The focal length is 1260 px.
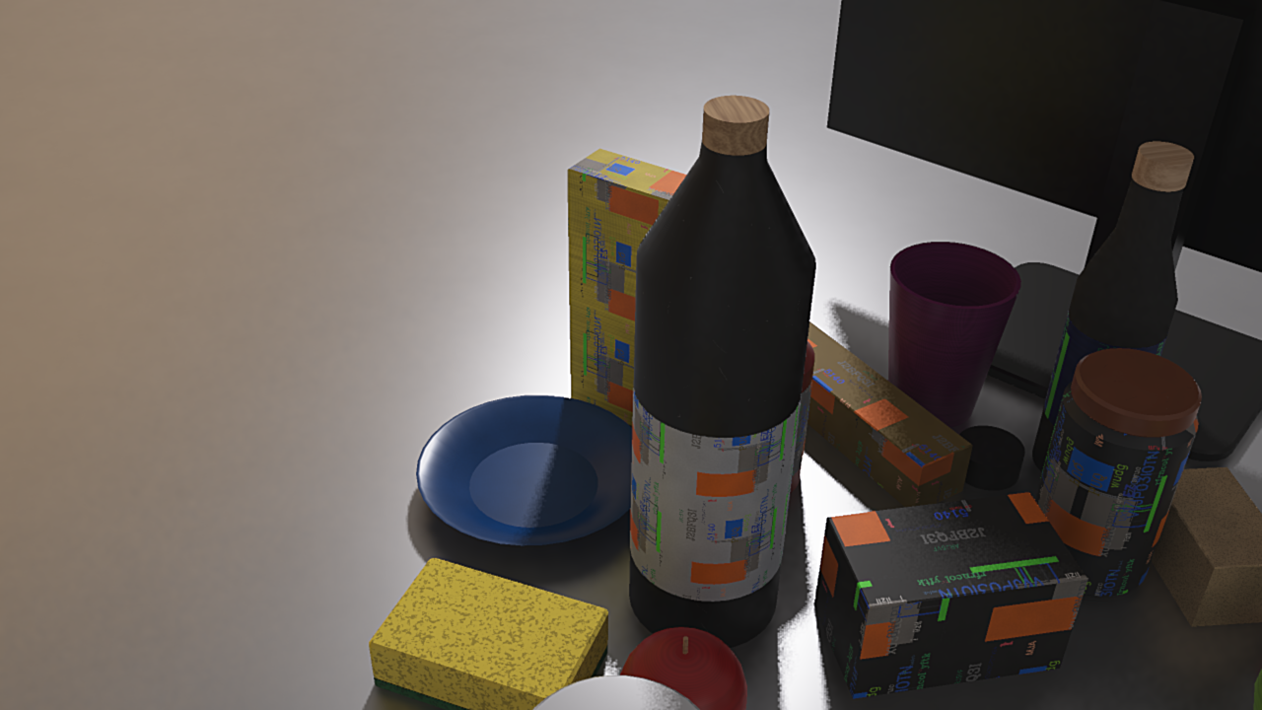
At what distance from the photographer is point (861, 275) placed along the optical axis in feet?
3.442

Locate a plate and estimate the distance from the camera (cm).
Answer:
(528,469), 83.3 cm

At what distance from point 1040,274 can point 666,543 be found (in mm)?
510

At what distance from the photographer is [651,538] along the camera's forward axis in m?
0.683

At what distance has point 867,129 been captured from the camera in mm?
1003

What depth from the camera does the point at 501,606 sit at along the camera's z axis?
2.268 feet

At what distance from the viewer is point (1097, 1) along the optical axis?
0.841 m

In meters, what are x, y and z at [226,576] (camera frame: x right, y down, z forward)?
(-0.243, 0.133, 0.754)

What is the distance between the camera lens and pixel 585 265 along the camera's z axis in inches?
32.57

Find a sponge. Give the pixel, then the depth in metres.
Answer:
[485, 641], 0.671 metres

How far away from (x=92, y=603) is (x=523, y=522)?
0.842 ft

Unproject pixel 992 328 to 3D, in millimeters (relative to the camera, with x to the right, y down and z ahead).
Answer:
(238, -17, 827)

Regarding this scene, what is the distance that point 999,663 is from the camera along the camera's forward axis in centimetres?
69.2

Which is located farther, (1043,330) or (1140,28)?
(1043,330)

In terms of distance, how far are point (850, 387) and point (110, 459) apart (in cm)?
50.0

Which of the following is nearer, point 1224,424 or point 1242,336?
point 1224,424

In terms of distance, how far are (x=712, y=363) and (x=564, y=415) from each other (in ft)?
0.924

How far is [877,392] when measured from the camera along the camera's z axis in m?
0.847
